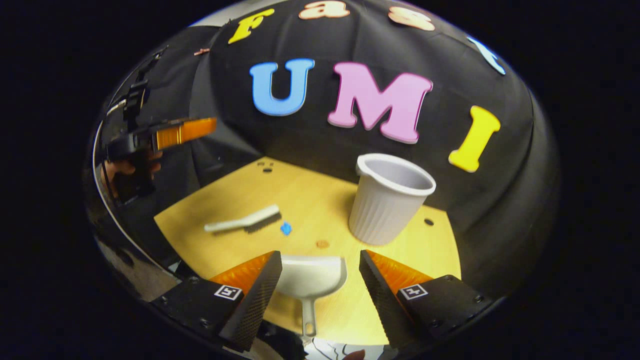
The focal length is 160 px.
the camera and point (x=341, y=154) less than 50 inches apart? yes
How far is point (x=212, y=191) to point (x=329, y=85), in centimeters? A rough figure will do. 66 centimeters
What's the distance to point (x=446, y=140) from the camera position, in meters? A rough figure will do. 0.41 meters
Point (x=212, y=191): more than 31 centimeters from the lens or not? yes
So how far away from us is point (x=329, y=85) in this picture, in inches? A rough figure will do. 18 inches
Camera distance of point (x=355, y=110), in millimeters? 489 millimeters
